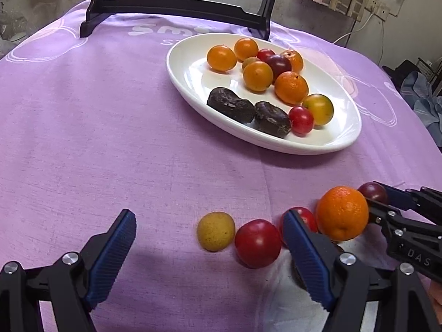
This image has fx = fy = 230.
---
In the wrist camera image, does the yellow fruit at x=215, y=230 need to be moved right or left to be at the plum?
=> right
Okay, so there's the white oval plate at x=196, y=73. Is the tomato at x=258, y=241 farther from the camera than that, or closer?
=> closer
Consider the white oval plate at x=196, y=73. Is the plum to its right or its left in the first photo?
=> right
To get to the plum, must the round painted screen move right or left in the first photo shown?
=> right
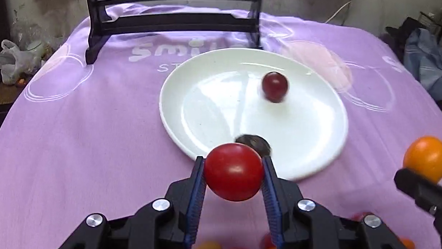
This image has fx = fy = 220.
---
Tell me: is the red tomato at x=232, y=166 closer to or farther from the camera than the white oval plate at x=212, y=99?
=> closer
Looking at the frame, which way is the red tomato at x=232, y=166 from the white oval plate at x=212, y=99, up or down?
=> down
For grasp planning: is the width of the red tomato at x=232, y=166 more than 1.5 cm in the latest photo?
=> yes
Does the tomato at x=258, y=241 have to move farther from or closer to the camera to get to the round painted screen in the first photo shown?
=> farther
